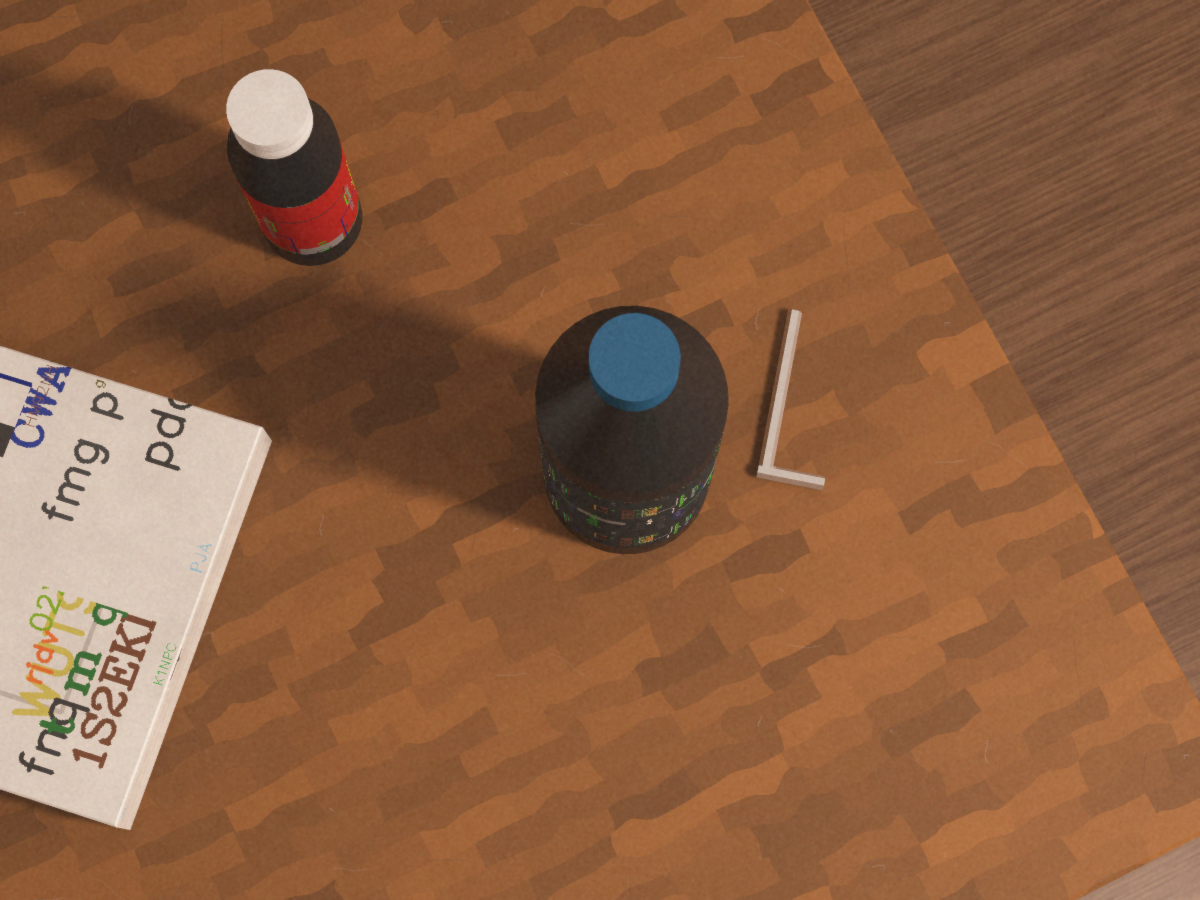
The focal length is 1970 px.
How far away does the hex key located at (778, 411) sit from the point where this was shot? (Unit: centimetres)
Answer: 81.1 cm.
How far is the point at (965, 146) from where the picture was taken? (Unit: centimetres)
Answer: 185.3 cm.
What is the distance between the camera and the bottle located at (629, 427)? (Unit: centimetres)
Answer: 66.5 cm.
